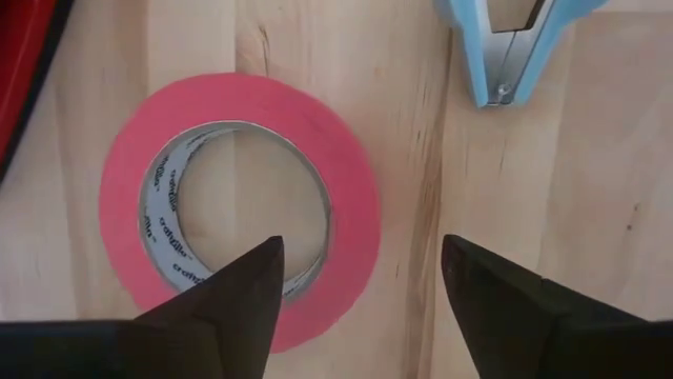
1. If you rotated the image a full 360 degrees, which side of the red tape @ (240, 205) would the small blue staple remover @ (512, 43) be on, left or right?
right
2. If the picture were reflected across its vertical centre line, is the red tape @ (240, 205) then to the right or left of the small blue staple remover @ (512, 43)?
right
